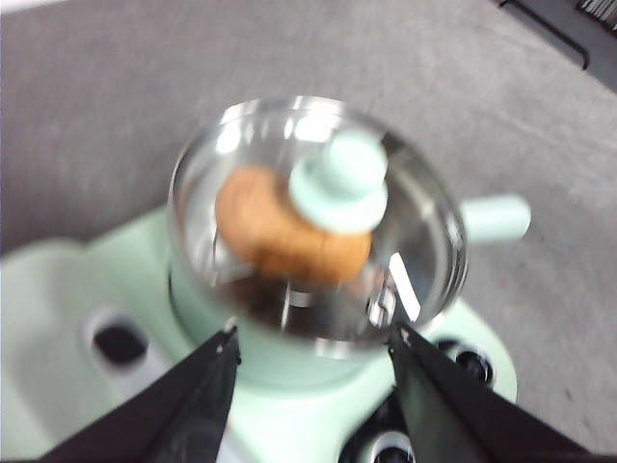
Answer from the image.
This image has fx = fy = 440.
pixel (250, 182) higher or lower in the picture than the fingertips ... higher
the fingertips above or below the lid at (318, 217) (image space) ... below
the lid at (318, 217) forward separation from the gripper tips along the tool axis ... 84 millimetres
